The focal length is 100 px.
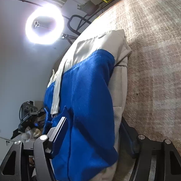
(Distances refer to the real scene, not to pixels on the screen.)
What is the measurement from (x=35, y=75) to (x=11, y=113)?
1219 mm

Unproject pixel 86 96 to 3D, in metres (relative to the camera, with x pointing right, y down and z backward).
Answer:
(-0.004, 0.005, -0.094)

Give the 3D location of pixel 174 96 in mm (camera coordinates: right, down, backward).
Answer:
(87, 5, -71)

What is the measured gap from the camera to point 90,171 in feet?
0.246

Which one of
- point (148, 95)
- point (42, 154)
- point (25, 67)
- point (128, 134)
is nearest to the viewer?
point (42, 154)

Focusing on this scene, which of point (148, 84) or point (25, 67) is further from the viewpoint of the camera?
point (25, 67)

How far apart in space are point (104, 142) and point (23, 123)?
28.8 cm

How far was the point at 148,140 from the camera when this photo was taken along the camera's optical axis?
6.4 cm

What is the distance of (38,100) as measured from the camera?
232.9cm

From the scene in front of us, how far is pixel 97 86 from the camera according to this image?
0.090 metres

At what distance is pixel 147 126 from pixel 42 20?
70.7cm

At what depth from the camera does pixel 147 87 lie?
10.3cm

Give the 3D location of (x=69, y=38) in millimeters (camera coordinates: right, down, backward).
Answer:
(-142, -353, -568)

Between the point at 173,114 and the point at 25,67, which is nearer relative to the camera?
the point at 173,114

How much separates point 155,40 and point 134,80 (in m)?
0.074

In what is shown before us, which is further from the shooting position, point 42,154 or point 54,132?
point 54,132

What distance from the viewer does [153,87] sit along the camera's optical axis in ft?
0.313

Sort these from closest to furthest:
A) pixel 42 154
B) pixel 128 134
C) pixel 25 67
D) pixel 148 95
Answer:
pixel 42 154
pixel 128 134
pixel 148 95
pixel 25 67

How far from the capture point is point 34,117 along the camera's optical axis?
0.253 meters

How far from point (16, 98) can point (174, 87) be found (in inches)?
106.86

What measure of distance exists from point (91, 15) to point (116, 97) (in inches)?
38.31

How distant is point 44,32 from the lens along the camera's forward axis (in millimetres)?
493

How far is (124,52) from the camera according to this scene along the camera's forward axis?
0.124 metres
